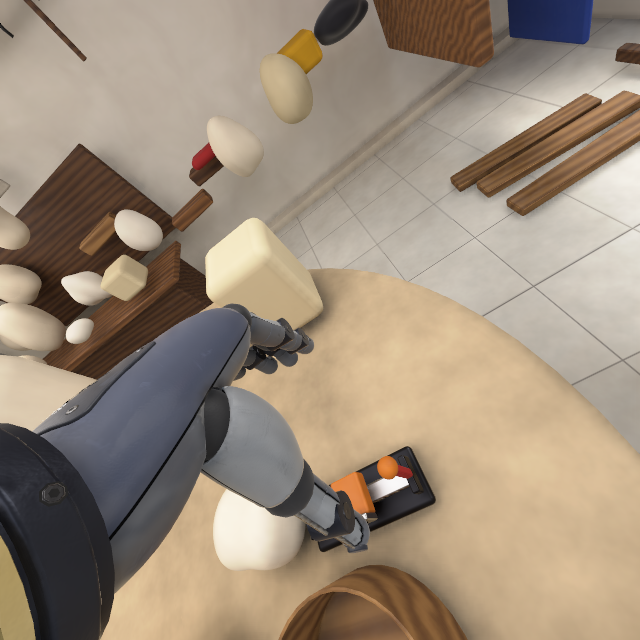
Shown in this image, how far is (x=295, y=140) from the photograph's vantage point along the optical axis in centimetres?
223.8

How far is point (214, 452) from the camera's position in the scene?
90 mm

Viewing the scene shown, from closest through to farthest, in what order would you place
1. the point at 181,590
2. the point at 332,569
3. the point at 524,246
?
1. the point at 332,569
2. the point at 181,590
3. the point at 524,246

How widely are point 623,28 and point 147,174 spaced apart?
9.913 feet

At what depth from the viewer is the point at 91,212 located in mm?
2041

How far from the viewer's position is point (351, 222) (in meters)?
2.125

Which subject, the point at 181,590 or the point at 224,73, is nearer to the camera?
the point at 181,590

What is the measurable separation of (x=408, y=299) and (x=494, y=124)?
1.867 meters

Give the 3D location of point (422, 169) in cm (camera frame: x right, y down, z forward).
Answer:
(68.8, -101.1, 198.4)

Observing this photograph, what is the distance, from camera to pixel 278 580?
525 millimetres

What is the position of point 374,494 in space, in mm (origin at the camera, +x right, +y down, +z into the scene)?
(88, 282, 478)

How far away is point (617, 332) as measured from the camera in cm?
103.6

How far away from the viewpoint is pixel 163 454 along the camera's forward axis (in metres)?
0.071

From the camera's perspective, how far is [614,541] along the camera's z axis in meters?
0.347

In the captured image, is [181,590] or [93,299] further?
[93,299]

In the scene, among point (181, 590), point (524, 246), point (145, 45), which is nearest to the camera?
point (181, 590)

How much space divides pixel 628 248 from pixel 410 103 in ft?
6.130

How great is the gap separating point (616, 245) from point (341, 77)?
1930 millimetres

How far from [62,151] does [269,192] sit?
4.458ft

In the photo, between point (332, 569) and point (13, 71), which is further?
point (13, 71)

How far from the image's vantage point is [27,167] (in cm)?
191.4

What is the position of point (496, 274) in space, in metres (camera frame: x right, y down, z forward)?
(0.818, -0.211, 1.369)

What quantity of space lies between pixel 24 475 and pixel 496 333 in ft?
1.973
